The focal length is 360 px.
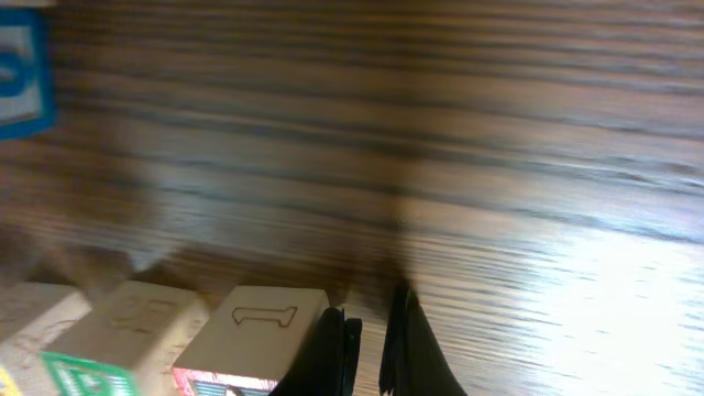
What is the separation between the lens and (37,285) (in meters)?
0.134

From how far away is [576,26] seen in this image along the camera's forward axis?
6.2cm

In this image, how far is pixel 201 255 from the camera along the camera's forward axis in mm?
109

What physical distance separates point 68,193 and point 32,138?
0.73 inches

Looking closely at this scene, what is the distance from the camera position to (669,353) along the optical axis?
0.276 ft

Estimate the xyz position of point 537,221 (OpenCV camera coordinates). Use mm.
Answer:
(42, 5, 79)

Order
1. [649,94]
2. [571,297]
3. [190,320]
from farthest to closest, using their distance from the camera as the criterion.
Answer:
[190,320]
[571,297]
[649,94]

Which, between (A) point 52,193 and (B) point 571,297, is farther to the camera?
(A) point 52,193

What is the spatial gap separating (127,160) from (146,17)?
40 mm

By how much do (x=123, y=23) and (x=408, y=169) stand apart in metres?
0.075

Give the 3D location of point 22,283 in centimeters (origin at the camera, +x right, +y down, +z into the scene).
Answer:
(-12.6, 3.3, 13.7)

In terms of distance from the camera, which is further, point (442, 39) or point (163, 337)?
point (163, 337)

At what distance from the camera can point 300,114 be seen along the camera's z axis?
3.22 inches

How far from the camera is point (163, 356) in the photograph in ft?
0.327

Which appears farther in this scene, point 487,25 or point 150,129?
point 150,129

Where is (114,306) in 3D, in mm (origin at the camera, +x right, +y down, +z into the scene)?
(-73, 34, 110)

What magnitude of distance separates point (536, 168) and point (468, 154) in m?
0.014

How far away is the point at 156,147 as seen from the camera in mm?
96

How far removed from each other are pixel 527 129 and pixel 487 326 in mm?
53

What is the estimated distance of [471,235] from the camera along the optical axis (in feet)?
0.276

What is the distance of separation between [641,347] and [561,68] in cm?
7.1

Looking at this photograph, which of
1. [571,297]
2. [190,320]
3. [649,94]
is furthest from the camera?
[190,320]

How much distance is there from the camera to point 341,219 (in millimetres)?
91
